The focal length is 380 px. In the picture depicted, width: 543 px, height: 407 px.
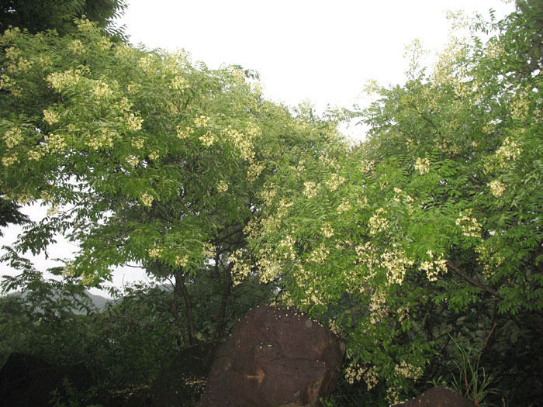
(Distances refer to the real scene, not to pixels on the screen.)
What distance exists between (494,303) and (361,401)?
4.37 metres

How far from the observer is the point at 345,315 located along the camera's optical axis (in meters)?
11.9

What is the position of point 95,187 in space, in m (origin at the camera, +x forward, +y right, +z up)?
(10.31, -4.79, 0.44)

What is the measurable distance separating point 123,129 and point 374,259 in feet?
21.0

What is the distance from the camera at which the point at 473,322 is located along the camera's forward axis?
1072 cm

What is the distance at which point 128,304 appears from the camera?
1516cm

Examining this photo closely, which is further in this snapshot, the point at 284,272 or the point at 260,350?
the point at 284,272

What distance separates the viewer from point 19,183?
10.6 metres

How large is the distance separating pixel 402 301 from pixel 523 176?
4372mm

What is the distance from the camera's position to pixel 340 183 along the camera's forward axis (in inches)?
337

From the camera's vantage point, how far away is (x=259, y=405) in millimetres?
8125

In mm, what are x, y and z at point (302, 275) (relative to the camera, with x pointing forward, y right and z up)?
(8844, 732, -1680)

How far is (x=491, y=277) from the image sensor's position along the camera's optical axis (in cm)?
929

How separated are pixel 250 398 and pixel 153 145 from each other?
22.1ft

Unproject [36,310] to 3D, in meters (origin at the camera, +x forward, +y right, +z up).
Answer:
(16.08, -9.94, -4.53)

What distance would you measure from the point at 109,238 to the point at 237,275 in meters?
3.82

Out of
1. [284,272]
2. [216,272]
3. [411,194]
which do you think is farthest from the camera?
[216,272]

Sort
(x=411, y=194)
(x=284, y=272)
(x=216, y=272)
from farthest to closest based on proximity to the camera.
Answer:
1. (x=216, y=272)
2. (x=284, y=272)
3. (x=411, y=194)

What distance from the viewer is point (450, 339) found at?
10680 mm

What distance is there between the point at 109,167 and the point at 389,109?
838cm

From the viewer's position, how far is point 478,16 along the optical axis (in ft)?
34.5

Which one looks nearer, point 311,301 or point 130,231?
point 311,301
